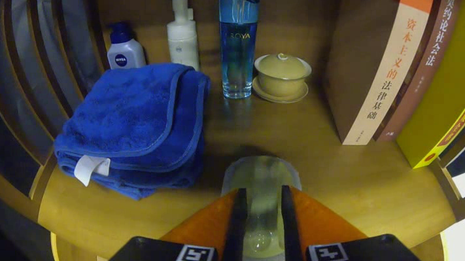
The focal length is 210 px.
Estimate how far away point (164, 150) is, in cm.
18.1
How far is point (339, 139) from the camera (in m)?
0.280
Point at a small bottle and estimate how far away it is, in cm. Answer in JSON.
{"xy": [126, 53], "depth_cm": 27.9}
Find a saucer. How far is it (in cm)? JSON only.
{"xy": [263, 94], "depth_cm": 32.8}
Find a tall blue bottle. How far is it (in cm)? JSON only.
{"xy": [237, 2], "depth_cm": 22.8}
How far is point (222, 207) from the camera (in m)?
0.111
